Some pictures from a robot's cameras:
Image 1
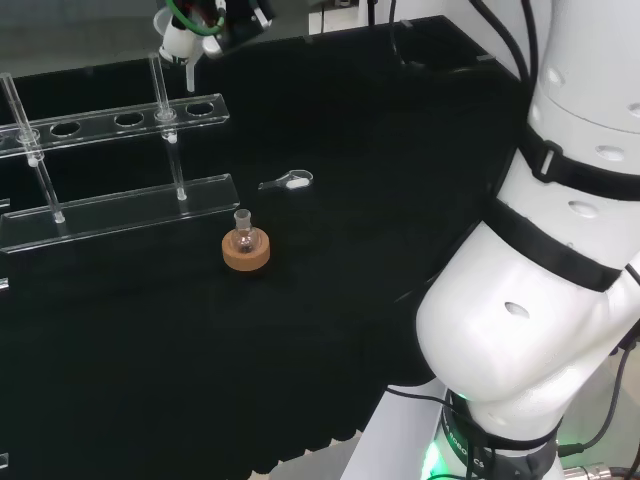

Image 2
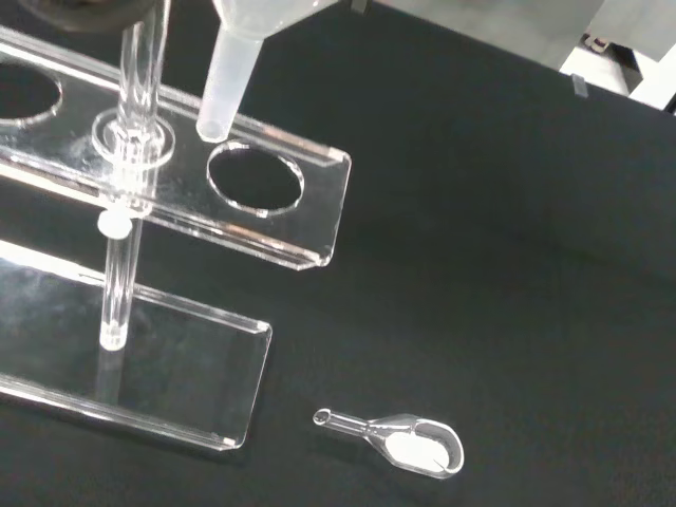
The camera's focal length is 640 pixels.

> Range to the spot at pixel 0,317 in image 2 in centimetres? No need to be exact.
Roughly 41 centimetres.
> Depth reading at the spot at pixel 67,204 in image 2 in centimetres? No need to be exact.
Roughly 49 centimetres.
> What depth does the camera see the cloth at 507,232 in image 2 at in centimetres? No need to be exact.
Roughly 63 centimetres.
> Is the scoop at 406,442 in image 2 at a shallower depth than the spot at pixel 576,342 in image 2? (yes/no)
Yes.
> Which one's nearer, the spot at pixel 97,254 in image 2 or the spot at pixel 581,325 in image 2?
The spot at pixel 97,254 in image 2.
